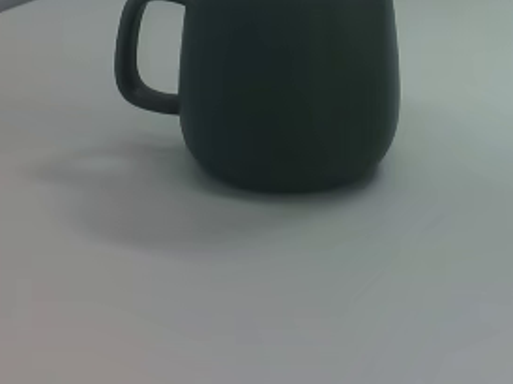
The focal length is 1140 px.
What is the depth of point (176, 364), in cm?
34.0
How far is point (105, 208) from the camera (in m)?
0.444
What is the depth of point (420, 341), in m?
0.353
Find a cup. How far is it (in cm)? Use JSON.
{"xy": [287, 81], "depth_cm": 44.3}
